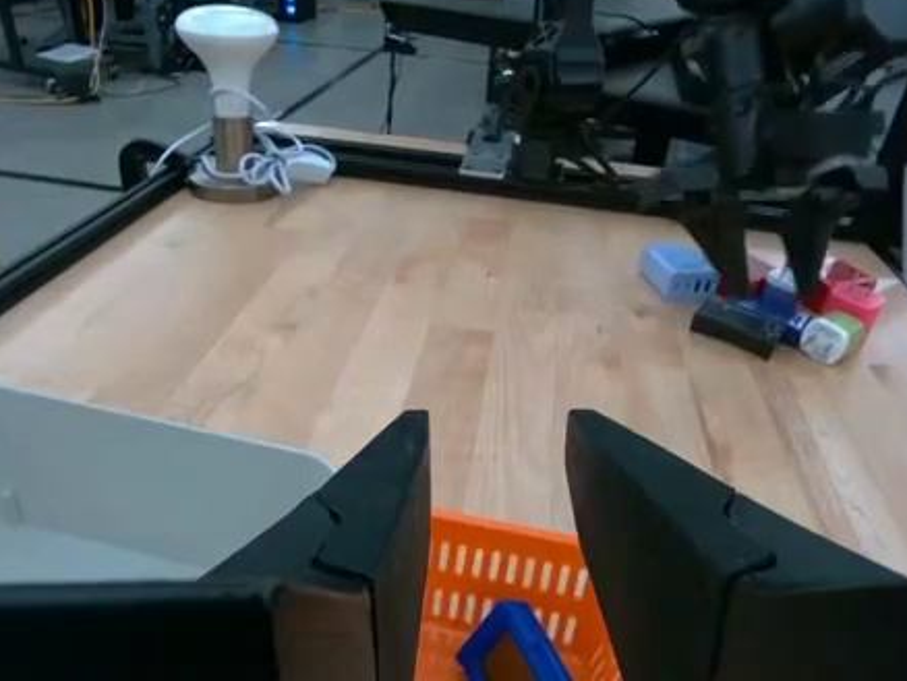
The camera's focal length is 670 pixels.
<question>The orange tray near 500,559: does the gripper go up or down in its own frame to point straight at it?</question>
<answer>down</answer>
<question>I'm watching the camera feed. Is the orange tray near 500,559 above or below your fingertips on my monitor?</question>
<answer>below</answer>
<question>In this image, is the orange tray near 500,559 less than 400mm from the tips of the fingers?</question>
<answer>yes</answer>
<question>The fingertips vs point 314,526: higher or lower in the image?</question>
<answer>higher</answer>
